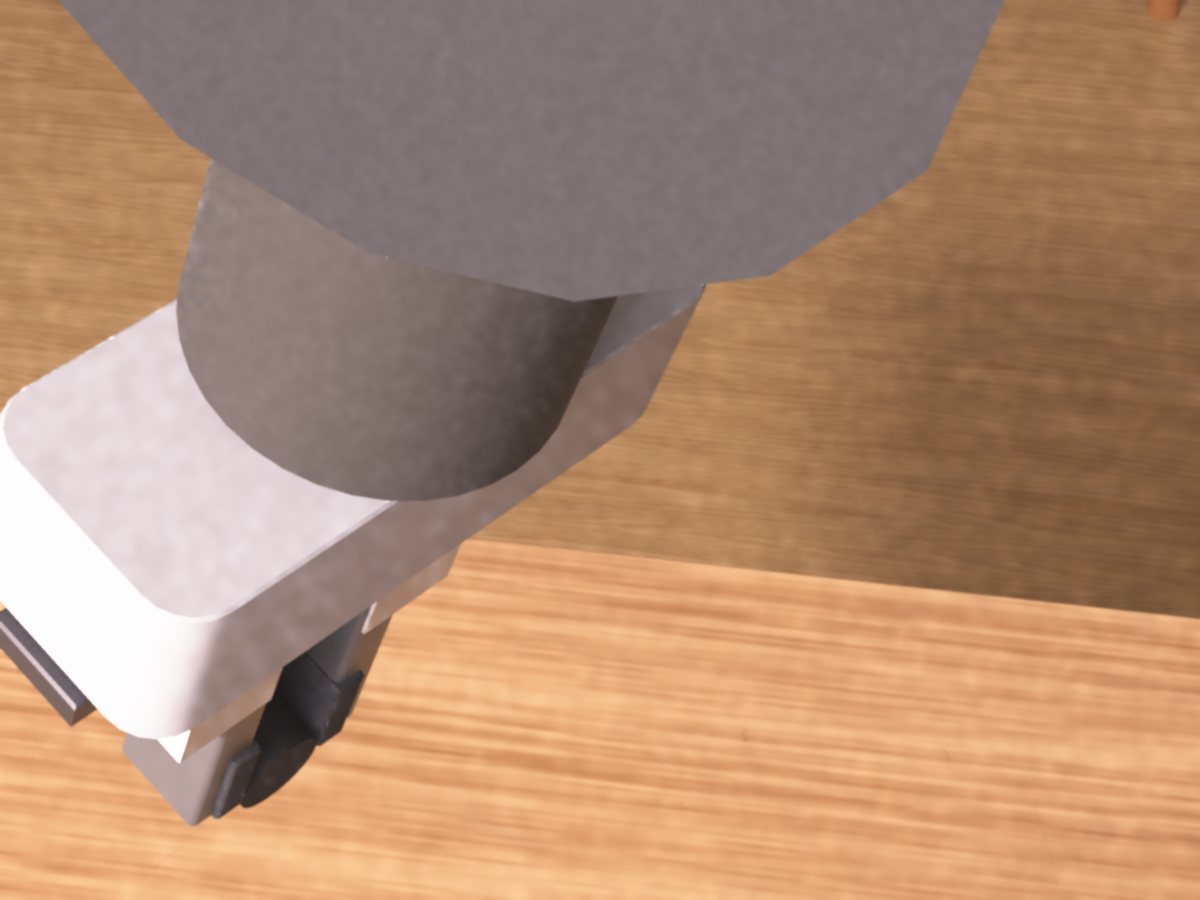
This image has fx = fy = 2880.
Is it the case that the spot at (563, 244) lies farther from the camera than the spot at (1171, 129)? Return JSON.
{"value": false}
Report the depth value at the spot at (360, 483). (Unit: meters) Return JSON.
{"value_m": 0.406}
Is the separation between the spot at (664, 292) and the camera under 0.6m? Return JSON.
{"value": true}
